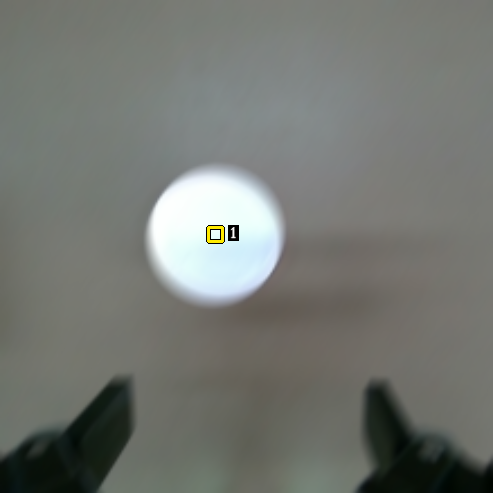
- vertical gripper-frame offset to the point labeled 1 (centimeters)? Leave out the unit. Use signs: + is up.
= +3.3
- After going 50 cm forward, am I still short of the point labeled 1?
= No.
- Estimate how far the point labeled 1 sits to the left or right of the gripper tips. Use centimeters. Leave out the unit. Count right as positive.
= -7.3
